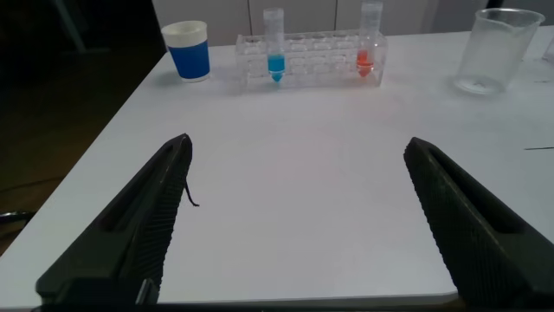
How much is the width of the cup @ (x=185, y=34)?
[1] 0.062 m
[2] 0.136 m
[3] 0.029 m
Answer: 1
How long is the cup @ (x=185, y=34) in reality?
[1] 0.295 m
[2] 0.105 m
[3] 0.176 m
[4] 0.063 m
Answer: 2
